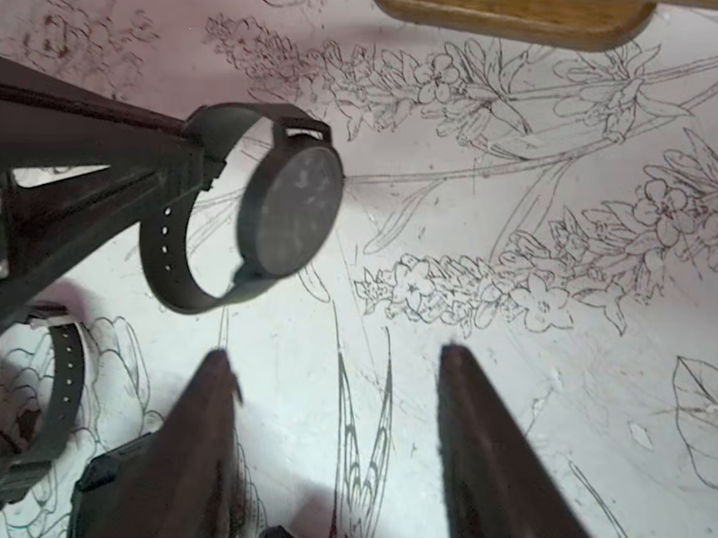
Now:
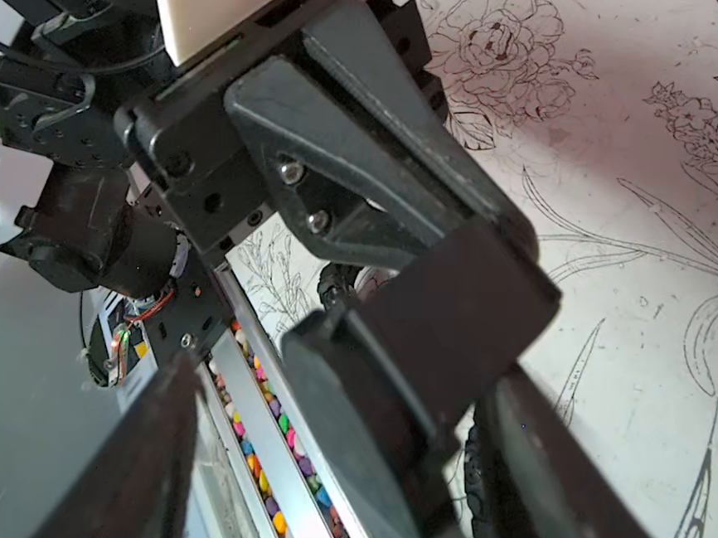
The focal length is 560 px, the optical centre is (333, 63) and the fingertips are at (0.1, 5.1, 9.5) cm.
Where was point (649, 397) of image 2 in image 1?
[285, 336]
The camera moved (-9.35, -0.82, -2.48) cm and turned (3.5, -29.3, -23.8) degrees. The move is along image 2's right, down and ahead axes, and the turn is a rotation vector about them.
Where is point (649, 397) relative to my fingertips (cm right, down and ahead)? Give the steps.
Same point in image 1: (285, 336)
Lens distortion: small
Corrected for the turn = (285, 336) rotated by (-3.5, 29.3, 23.8) degrees = (452, 406)
Disparity in x = 452 - 649 = -197 px
Pixels from centre = 452 - 333 = 119 px
Depth = (focal length * move right - pixels from centre * move ahead) / disparity = (560 * (-9.35) - 119 * (-2.48)) / (-197) = (-5236 - (-295.12)) / (-197) = -4940.88 / (-197) = 25.1 cm
Right of the camera ≈ 14.2 cm
Down from the camera ≈ 14.0 cm
From the fingertips = (right, down, depth) - fingertips = (14.2, 14.0, 25.1) - (0.1, 5.1, 9.5) = (14.1, 8.9, 15.6) cm
Would closing now pinch that exact spot? no
